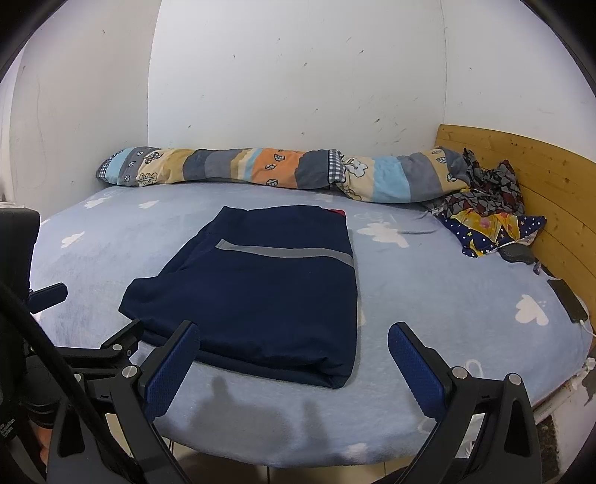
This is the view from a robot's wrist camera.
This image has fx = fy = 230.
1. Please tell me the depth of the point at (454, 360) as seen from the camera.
Looks like 8.5 inches.
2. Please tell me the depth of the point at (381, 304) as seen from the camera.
Looks like 12.2 inches.
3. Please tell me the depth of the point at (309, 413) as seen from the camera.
Looks like 7.1 inches.
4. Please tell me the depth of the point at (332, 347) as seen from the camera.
Looks like 8.4 inches.
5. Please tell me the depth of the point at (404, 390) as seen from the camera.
Looks like 7.7 inches.
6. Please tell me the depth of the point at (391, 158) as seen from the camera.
Looks like 33.2 inches.
